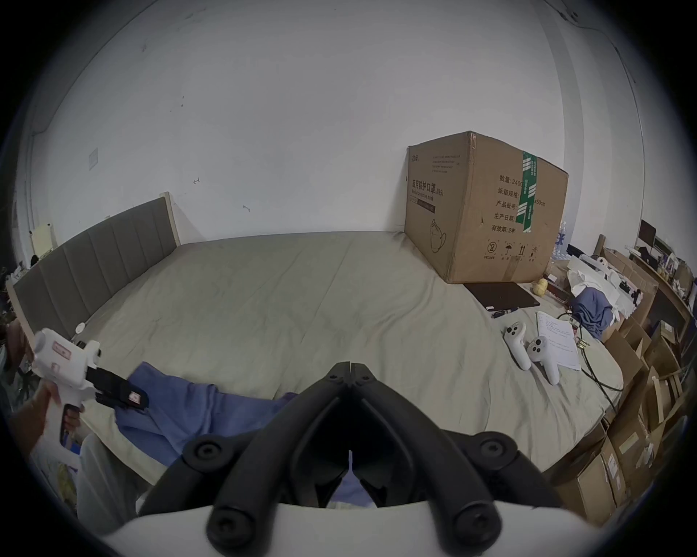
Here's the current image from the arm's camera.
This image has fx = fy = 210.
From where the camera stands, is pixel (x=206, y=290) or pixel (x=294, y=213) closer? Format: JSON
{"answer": "pixel (x=206, y=290)"}

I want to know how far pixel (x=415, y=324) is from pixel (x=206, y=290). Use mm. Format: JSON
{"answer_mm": 662}

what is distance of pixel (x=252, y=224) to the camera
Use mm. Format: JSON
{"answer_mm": 1112}

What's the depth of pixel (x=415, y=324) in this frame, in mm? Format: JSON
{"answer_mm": 472}

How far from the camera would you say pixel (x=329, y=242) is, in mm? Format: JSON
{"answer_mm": 969}

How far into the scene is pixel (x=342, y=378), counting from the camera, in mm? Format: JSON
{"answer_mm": 91}

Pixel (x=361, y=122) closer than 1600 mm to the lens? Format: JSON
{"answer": true}

